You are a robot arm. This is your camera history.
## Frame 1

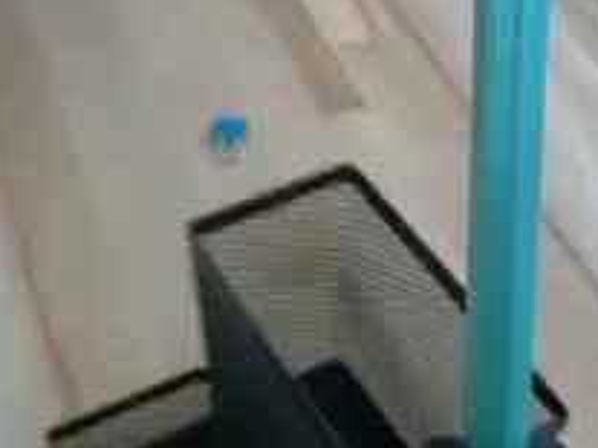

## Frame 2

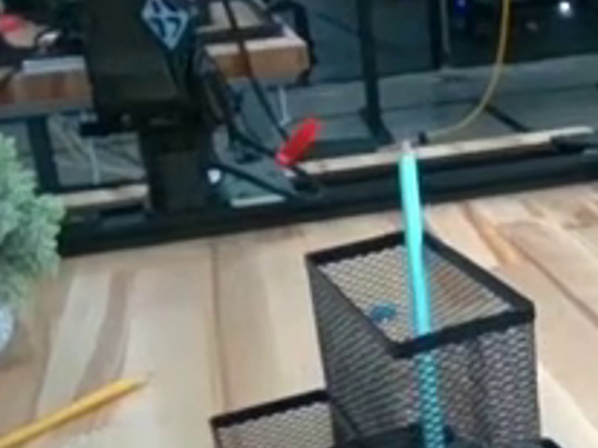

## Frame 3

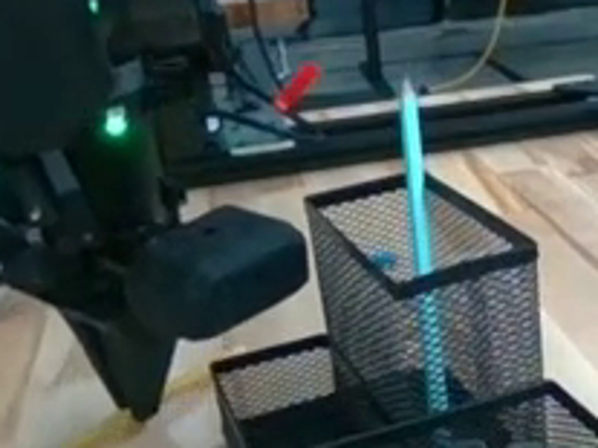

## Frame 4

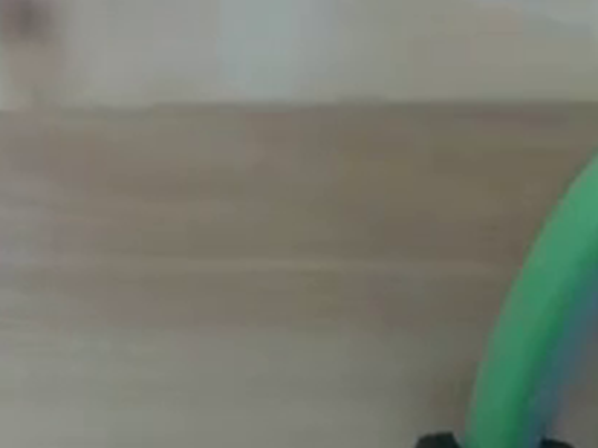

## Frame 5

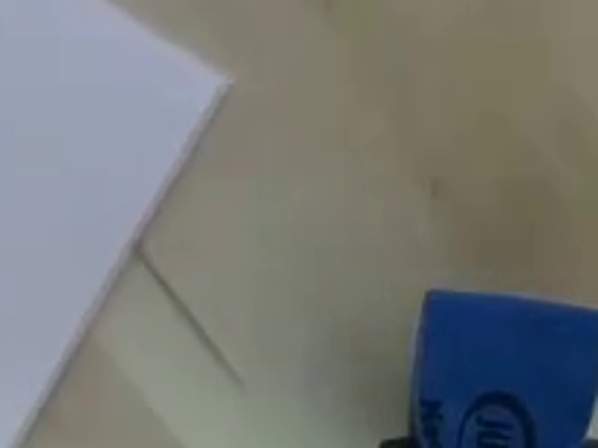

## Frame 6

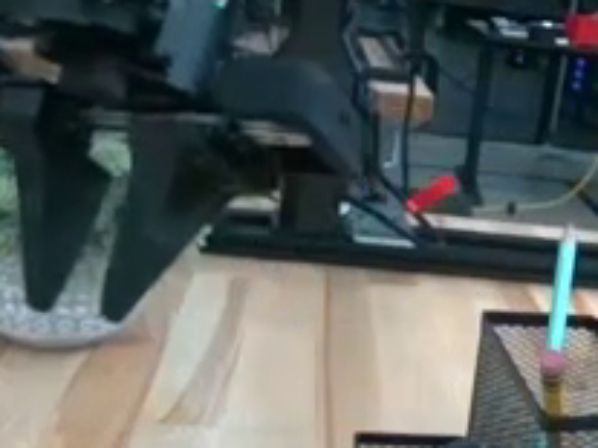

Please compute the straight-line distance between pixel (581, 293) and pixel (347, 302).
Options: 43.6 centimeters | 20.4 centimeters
20.4 centimeters
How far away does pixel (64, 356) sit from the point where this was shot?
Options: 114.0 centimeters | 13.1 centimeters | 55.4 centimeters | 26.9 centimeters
55.4 centimeters
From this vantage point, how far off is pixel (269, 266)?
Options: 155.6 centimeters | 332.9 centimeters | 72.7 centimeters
72.7 centimeters
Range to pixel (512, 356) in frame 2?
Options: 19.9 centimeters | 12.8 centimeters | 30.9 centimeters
30.9 centimeters
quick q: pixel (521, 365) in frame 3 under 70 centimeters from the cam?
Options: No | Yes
Yes
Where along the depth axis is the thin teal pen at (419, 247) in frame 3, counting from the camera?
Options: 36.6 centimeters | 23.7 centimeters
36.6 centimeters
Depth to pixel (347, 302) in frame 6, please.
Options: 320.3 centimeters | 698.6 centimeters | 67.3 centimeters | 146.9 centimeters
67.3 centimeters
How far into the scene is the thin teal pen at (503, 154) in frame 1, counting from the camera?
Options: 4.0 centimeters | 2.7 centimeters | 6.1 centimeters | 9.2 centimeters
9.2 centimeters
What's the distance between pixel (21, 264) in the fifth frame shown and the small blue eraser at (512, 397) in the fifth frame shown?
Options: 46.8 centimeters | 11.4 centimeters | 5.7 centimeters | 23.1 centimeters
5.7 centimeters
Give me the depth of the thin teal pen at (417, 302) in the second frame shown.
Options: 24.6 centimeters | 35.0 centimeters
35.0 centimeters
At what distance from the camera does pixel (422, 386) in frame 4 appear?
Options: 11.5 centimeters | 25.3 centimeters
11.5 centimeters
